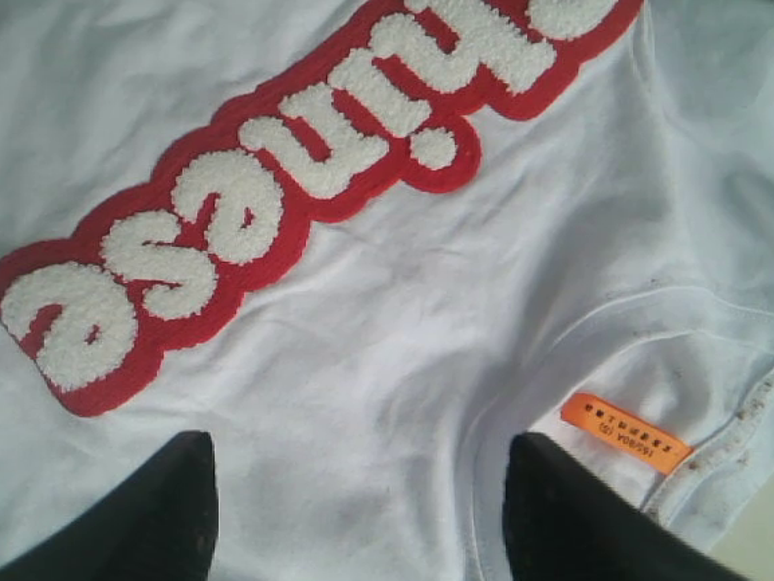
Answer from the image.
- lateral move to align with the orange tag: 85 millimetres to the right.
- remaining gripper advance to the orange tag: 113 millimetres.
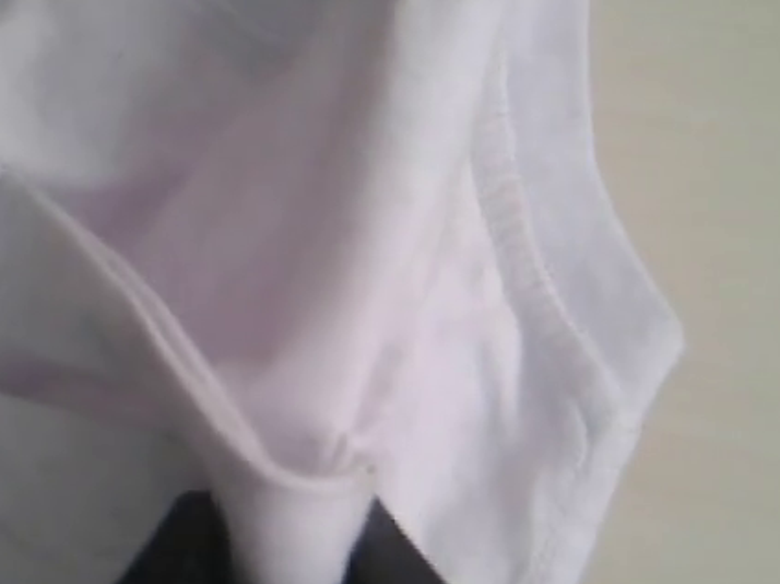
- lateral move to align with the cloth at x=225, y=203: 11 millimetres to the left.
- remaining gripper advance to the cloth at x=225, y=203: 85 millimetres.
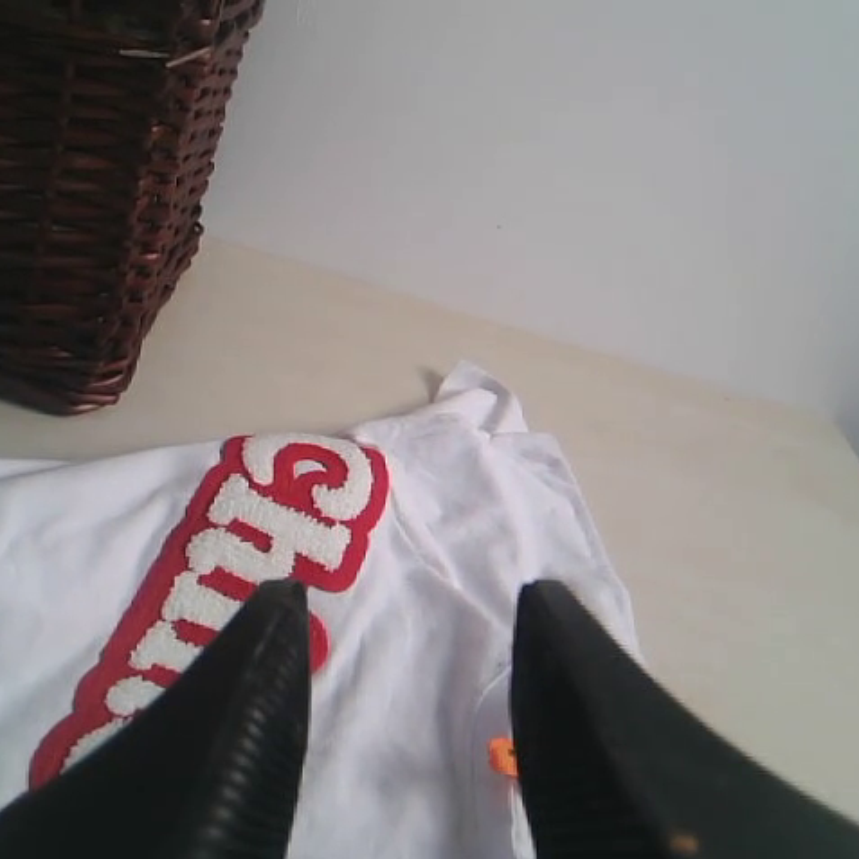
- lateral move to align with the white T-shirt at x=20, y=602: 156 millimetres to the left.
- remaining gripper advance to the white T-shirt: 211 millimetres.
